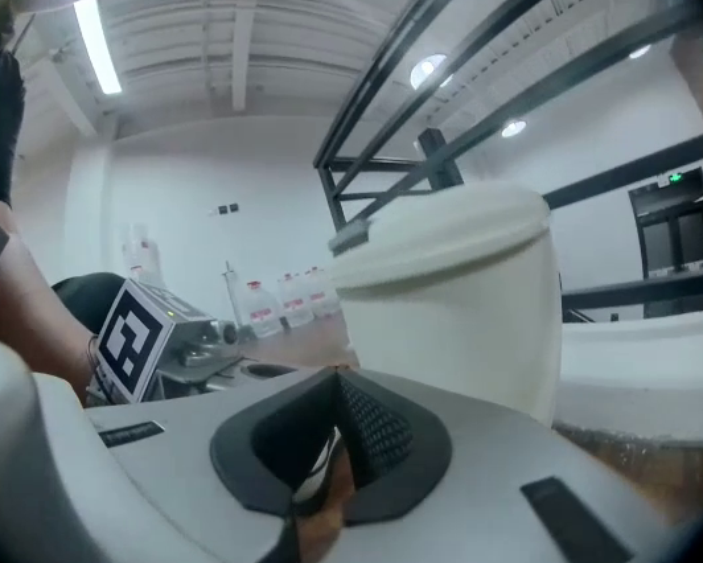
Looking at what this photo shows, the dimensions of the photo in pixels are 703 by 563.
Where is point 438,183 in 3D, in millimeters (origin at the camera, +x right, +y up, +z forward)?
(704, 774, 1423)

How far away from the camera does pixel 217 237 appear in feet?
6.414

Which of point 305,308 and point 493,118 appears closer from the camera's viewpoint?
point 493,118

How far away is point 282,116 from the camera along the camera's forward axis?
7.576 feet

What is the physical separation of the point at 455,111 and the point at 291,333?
17.315 ft

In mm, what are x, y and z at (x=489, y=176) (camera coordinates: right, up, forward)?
(3829, 2775, 4449)

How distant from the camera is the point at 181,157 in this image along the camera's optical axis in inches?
68.62

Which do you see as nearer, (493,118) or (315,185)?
(493,118)

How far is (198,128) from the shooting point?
180.9 centimetres

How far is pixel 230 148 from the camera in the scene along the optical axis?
2.016 metres

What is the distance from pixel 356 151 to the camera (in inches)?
109.43

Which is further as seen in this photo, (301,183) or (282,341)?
(301,183)

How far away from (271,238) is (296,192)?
70.8 centimetres

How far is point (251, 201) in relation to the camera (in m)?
2.128

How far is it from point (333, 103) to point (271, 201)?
2257 mm

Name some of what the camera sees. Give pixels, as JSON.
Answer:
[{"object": "bin", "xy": [459, 298]}]

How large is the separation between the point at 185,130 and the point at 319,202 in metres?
2.192

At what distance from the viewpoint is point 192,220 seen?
1.833 m
